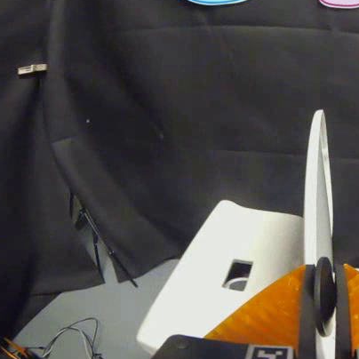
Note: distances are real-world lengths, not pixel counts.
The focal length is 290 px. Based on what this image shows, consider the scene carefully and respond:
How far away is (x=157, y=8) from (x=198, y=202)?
758 mm

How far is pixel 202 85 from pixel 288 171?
0.400m

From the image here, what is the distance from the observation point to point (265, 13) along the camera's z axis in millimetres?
617

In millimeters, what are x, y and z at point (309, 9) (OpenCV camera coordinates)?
(279, -505, 559)

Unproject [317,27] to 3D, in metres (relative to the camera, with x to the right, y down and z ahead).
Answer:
(0.312, -0.453, 0.573)

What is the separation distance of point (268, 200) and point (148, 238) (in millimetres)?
598

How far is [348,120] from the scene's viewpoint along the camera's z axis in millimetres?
666

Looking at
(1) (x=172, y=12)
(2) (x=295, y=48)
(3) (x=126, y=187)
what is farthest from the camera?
(3) (x=126, y=187)

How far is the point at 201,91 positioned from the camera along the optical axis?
2.657 ft

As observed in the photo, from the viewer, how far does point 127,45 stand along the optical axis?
83.9cm

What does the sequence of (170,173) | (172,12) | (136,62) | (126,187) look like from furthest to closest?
(126,187) > (170,173) > (136,62) > (172,12)

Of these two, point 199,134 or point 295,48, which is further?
point 199,134

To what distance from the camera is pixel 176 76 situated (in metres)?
0.820

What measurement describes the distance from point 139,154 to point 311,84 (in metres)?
0.643

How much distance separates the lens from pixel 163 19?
74.7 centimetres

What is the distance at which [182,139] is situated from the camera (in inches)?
36.46

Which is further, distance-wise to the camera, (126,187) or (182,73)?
(126,187)

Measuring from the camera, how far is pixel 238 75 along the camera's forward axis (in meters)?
0.736

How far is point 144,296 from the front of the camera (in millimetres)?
1237

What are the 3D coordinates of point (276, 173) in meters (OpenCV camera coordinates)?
(0.301, -0.020, 0.857)

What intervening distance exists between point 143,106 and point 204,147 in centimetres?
25.7

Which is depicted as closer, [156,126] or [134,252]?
[156,126]

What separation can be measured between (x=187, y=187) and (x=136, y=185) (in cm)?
22.9
